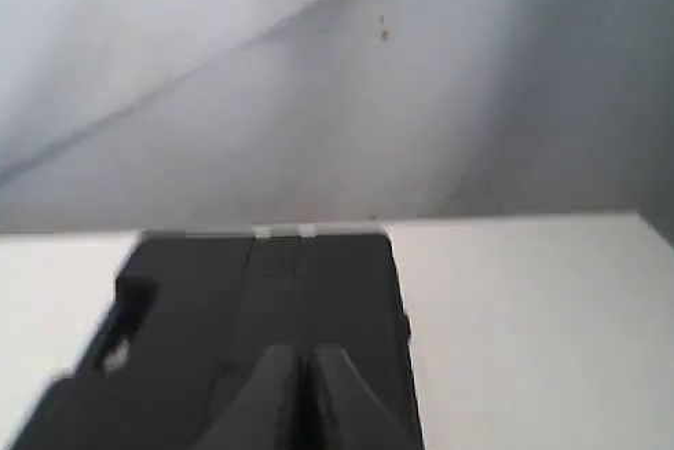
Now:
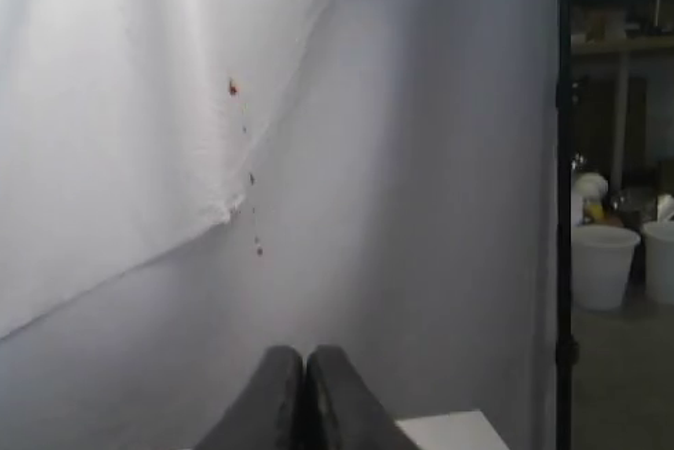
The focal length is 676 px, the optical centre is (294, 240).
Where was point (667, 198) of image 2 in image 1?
out of view
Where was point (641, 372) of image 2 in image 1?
out of view
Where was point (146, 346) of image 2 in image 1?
[259, 132]
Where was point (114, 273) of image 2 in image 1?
[228, 44]
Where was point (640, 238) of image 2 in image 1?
out of view
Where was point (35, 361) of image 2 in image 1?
[146, 139]
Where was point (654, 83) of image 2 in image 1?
out of view
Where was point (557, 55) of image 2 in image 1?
out of view
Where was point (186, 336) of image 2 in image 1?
[301, 124]
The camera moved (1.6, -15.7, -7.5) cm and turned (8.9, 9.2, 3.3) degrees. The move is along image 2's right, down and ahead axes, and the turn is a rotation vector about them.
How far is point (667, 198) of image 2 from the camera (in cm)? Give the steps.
In image 1: out of view, so can't triangulate
Depth by eye: about 340.3 cm
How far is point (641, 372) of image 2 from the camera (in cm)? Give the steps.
In image 1: out of view, so can't triangulate
Depth by eye: about 233.3 cm
